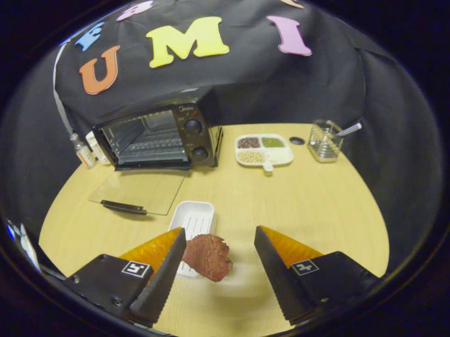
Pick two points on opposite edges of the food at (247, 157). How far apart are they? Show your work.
True span ≈ 6.5 cm
Opposite edges: (238, 157), (263, 157)
Span in pixels = 263 − 238 = 25 px
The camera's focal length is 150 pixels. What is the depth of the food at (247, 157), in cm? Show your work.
Distance = focal length × true span / span in pixels = 150 × 6.5 / 25 = 39.0 cm
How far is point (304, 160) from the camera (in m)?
0.36
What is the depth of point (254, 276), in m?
0.16
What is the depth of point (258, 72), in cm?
46.6
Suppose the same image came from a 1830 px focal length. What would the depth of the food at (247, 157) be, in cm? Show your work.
Distance = focal length × true span / span in pixels = 1830 × 6.5 / 25 = 475.8 cm
